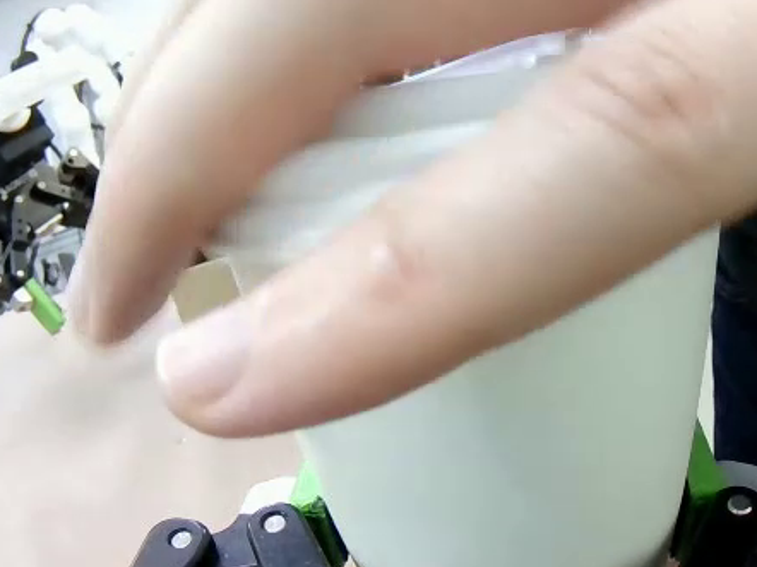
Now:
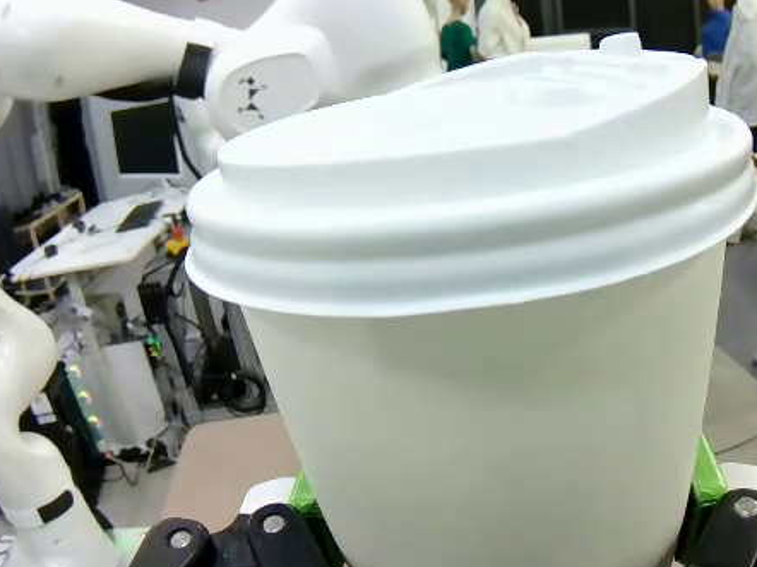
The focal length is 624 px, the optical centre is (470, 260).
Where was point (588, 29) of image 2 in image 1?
hidden
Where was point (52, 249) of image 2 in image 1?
out of view
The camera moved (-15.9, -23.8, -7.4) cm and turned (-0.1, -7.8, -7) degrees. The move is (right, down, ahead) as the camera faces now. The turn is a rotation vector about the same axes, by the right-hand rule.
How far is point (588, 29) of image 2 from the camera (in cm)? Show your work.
In image 1: hidden, so can't triangulate
Depth ≈ 589.1 cm
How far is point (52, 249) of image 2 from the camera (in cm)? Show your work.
In image 1: out of view, so can't triangulate
Depth ≈ 209.9 cm
